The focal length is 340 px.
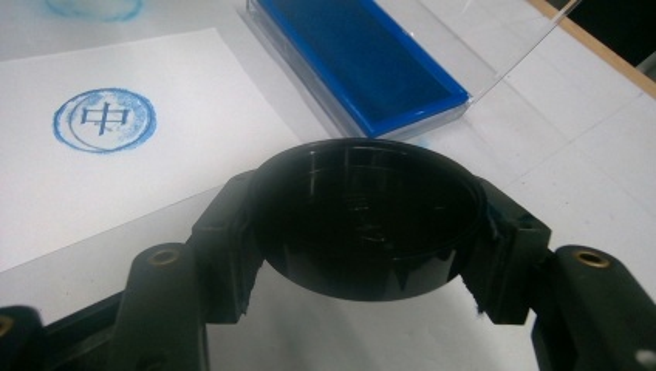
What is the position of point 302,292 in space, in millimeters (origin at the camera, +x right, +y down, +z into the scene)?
(-10, 43, 134)

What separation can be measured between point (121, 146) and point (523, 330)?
0.20 metres

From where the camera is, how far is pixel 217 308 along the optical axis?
65 mm

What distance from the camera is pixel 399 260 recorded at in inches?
2.53

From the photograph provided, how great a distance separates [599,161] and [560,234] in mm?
88

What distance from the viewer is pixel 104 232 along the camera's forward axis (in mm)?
128

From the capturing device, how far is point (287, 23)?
0.20 metres

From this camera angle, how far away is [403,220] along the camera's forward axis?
0.09 metres

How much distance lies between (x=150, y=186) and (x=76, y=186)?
2.7 centimetres

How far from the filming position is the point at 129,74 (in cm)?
17.2

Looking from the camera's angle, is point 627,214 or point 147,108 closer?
point 147,108

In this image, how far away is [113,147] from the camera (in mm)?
148

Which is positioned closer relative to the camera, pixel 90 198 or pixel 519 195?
pixel 90 198

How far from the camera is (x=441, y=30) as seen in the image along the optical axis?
0.28 metres

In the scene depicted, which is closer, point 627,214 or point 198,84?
point 198,84

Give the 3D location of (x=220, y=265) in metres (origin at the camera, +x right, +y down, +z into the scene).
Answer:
(-0.020, 0.015, 0.062)

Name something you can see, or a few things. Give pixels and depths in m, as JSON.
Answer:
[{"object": "round blue imprint", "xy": [104, 118], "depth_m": 0.155}, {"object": "round black cap", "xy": [372, 224], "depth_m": 0.084}]

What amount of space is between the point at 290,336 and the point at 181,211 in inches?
2.64
